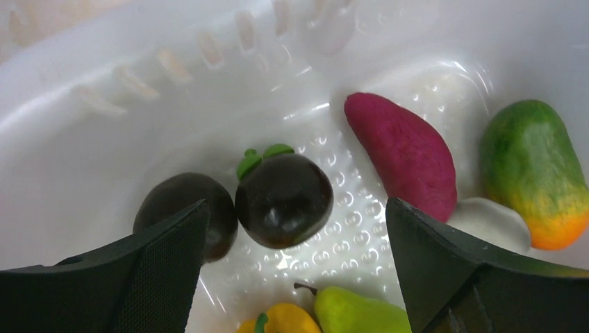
<question>Before the grasp: does the dark eggplant at pixel 285,191 fit within a 4 centimeters grip aperture?
A) No
B) Yes</question>
<answer>A</answer>
<question>I'd like the distance from the camera to the green-orange fruit at pixel 531,166.
A) 33.6 centimeters
B) 20.1 centimeters</question>
<answer>B</answer>
<question>So how far away from us is the dark eggplant at pixel 285,191 in this picture?
A) 65.0 centimeters
B) 33.9 centimeters
C) 17.7 centimeters</question>
<answer>C</answer>
